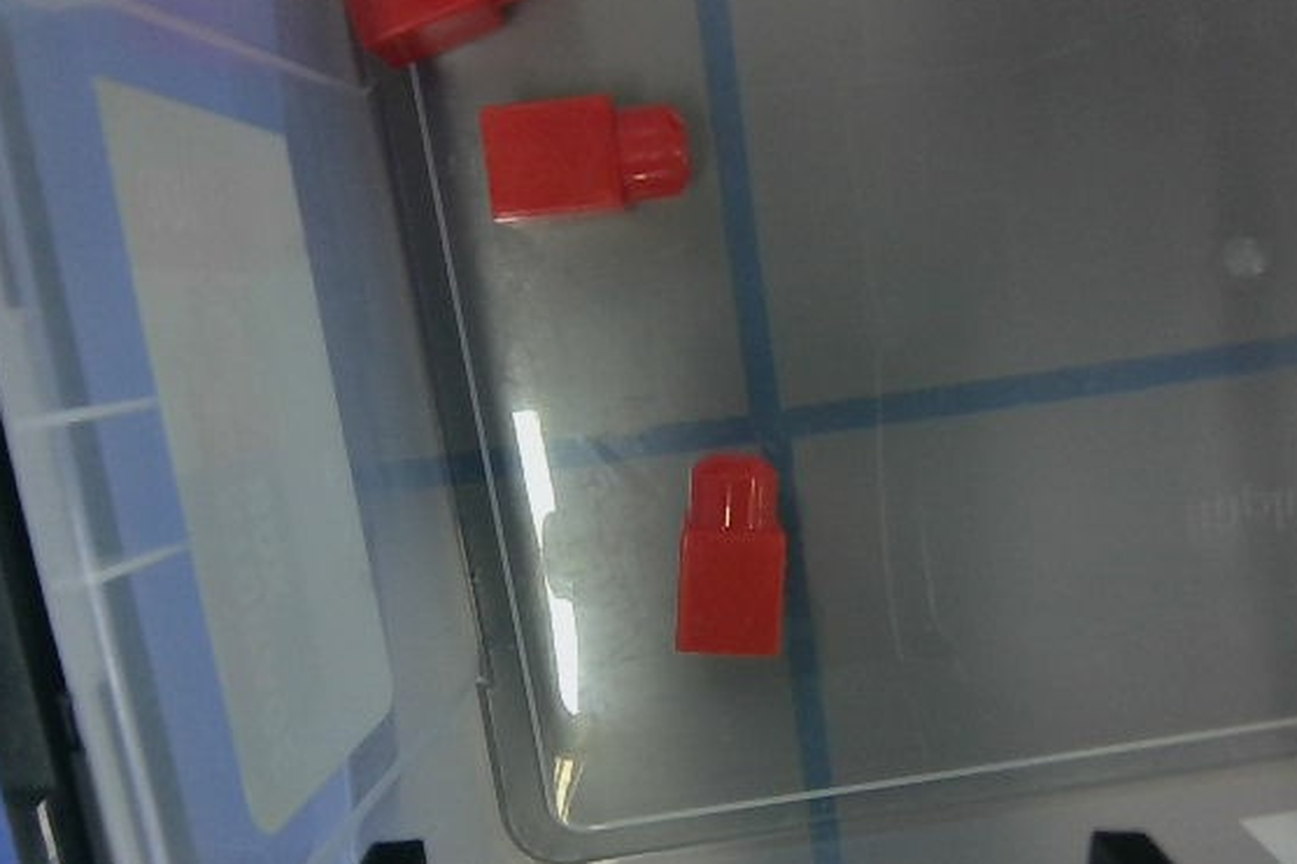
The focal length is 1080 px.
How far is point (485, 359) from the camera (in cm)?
34.3
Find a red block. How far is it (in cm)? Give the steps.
Location: (732, 583)
Edges: (728, 652), (738, 456)
Size in pixels = √((738 − 728)² + (652 − 456)²) = 196 px
True size ≈ 5.8 cm
Distance = focal length × true size / size in pixels = 1080 × 5.8 / 196 = 32.0 cm
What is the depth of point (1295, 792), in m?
0.36
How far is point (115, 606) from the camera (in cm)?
18.1
